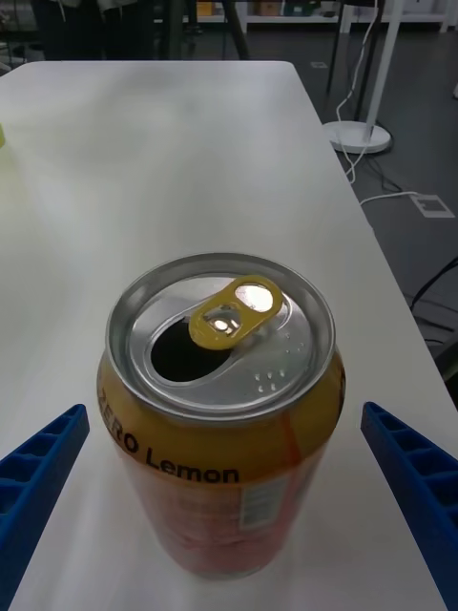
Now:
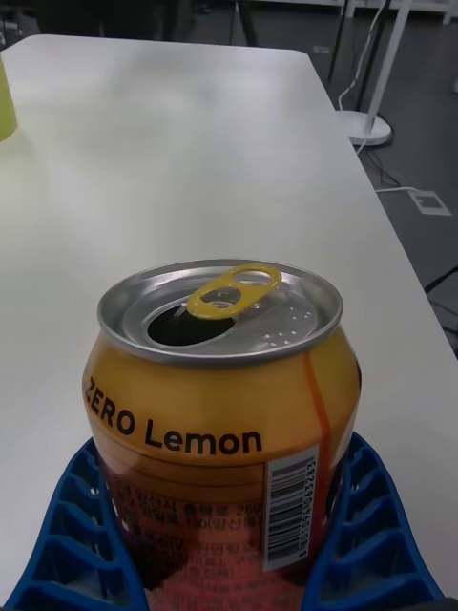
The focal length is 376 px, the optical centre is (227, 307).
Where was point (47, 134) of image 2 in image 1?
[35, 149]
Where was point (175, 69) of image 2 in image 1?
[163, 85]
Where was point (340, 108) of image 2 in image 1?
[338, 118]
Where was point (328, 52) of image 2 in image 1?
[326, 67]
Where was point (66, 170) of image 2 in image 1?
[51, 181]
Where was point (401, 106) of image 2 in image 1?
[399, 114]
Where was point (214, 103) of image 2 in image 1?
[199, 113]
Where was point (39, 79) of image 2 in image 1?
[32, 101]
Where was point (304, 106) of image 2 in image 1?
[288, 111]
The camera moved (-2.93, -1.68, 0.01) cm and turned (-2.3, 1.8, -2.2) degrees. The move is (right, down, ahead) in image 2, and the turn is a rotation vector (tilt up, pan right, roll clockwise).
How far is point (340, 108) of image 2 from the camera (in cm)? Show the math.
Match in image 1: (338, 118)
Lens distortion: small
Corrected for the turn = (338, 118) rotated by (2.3, -1.8, 2.2) degrees = (335, 105)
Parallax in x = 335 − 340 = -5 px, too small to triangulate
Estimated depth ≈ 271.9 cm
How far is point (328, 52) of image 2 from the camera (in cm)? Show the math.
Match in image 1: (326, 67)
Lens distortion: small
Corrected for the turn = (326, 67) rotated by (2.3, -1.8, 2.2) degrees = (326, 51)
Parallax in x = 326 − 328 = -2 px, too small to triangulate
Estimated depth ≈ 365.2 cm
